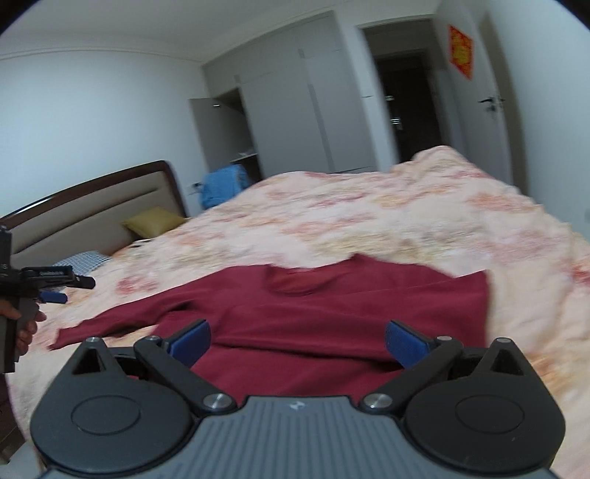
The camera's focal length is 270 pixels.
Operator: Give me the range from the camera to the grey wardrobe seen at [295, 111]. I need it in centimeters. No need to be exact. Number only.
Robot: 260
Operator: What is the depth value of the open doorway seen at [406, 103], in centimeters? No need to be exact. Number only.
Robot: 339
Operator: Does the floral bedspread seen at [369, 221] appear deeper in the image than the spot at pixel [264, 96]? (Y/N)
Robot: N
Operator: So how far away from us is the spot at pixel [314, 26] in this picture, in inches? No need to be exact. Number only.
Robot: 83
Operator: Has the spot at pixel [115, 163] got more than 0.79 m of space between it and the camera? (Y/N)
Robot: Y
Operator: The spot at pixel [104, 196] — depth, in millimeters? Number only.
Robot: 1565
